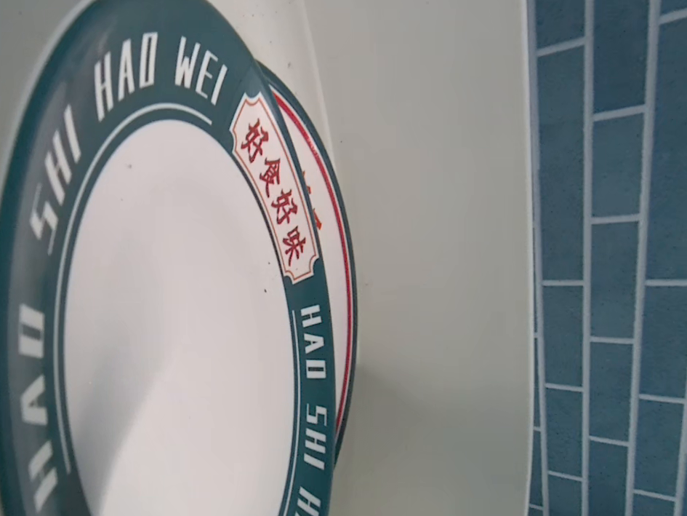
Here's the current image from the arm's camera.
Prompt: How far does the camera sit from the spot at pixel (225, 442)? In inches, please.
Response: Close to 6 inches.

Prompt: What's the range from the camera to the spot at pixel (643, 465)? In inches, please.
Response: That's 26 inches.

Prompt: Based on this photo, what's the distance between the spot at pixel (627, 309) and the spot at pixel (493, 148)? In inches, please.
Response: It comes to 18 inches.

